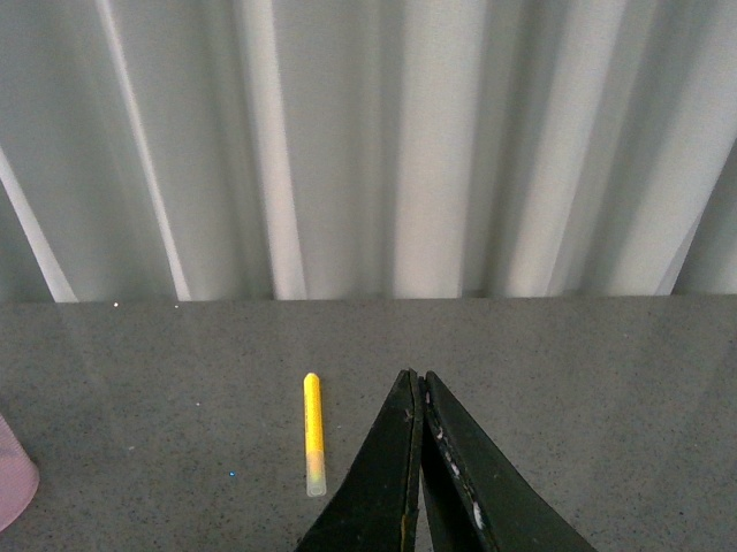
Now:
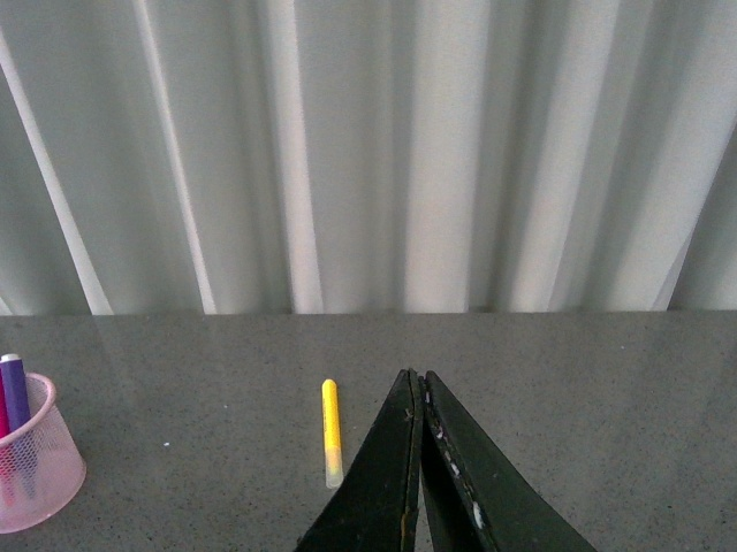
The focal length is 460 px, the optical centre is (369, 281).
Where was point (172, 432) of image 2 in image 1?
[137, 435]
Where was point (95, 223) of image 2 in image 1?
[51, 202]
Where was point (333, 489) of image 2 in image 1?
[315, 497]
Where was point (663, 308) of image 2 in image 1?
[667, 293]
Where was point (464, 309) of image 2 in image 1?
[457, 295]
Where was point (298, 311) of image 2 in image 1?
[280, 296]
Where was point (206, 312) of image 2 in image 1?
[180, 298]
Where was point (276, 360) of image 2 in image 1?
[255, 352]
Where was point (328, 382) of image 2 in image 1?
[311, 376]
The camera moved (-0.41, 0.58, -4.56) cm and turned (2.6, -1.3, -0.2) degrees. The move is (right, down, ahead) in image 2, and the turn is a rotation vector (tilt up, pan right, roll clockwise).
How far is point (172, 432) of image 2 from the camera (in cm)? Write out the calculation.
In image 1: (137, 435)
Lens distortion: small
Corrected for the turn = (137, 435) rotated by (-2.6, 1.3, 0.2) degrees = (146, 456)
Parallax in x = 146 - 172 = -26 px
Pixels from centre = 146 - 369 = -223 px
Depth = (focal length * move right - pixels from centre * move ahead) / parallax = (460 * (-0.41) - (-223) * (-4.56)) / (-26) = (-188.6 - 1016.88) / (-26) = -1205.48 / (-26) = 46.4 cm
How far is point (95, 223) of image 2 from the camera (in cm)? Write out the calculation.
In image 1: (51, 202)
Lens distortion: small
Corrected for the turn = (51, 202) rotated by (-2.6, 1.3, 0.2) degrees = (68, 223)
Parallax in x = 68 - 95 = -27 px
Pixels from centre = 68 - 369 = -301 px
Depth = (focal length * move right - pixels from centre * move ahead) / parallax = (460 * (-0.41) - (-301) * (-4.56)) / (-27) = (-188.6 - 1372.56) / (-27) = -1561.16 / (-27) = 57.8 cm
